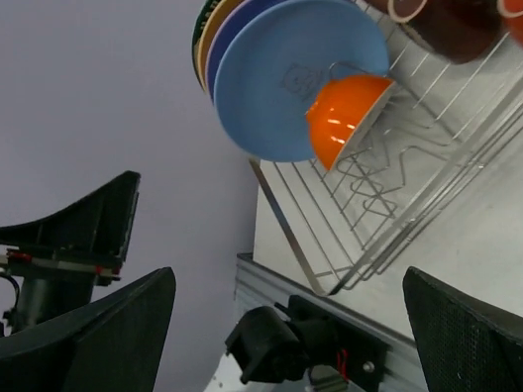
Measured left/right from the fingertips, the blue plate at pixel (272,73) sits 0.018 m to the left.
In the gripper's forward direction, the gap from the tips to the glossy orange bowl at pixel (345,104) measures 0.250 m.
Counting only the direction the gripper points, the rack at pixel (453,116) is ahead of the jaw tips by 0.260 m.
The approach-axis offset between the TCP and the blue plate at pixel (272,73) is 0.318 m.
